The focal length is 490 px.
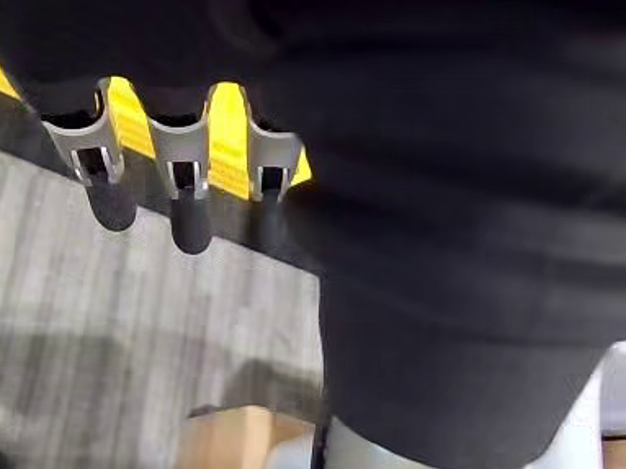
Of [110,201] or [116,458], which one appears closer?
[110,201]

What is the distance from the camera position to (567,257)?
5.7cm

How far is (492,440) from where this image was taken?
65mm

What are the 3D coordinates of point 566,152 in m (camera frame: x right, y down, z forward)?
(0.025, -0.008, 0.053)

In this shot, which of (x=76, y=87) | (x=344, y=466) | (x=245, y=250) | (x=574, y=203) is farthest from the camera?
(x=245, y=250)

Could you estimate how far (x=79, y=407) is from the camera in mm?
553

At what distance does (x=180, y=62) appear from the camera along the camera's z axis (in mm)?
76

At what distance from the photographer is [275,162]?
0.156 m

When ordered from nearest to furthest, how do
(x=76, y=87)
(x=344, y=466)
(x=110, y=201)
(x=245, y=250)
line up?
(x=344, y=466), (x=76, y=87), (x=110, y=201), (x=245, y=250)

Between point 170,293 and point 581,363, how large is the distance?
0.648m

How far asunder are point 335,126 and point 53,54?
4.7 cm

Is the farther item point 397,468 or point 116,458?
point 116,458

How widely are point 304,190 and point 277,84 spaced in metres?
0.014

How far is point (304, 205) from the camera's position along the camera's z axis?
2.80 inches

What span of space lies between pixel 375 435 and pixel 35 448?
589mm

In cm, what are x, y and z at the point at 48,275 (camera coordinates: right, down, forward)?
(-32.7, 5.0, 59.2)

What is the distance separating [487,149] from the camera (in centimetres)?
5.4

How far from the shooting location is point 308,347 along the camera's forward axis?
74.9 cm

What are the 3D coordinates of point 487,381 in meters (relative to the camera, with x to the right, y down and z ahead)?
(0.022, 0.019, 0.062)

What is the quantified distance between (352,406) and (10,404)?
1.934 ft

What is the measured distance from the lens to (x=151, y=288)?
25.69 inches

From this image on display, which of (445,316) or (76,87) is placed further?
(76,87)

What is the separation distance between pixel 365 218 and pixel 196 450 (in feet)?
2.060
